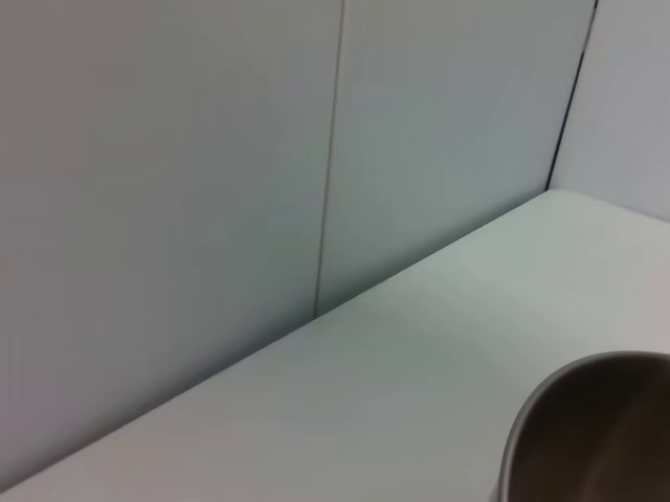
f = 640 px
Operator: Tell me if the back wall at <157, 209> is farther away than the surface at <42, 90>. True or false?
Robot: True.
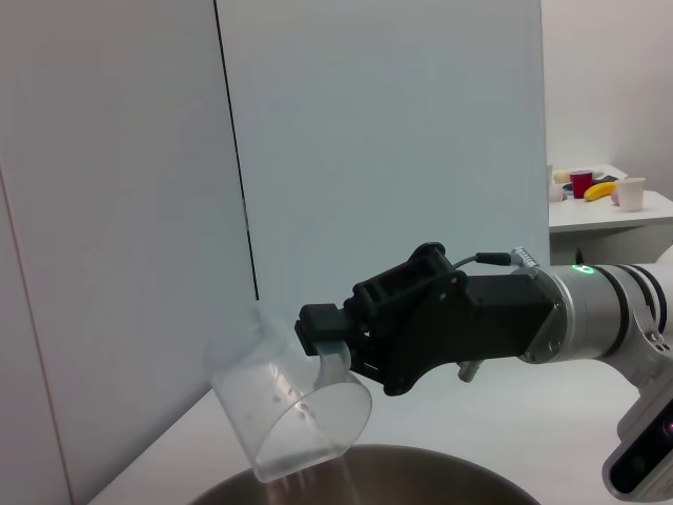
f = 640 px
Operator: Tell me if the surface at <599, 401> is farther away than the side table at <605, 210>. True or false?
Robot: False.
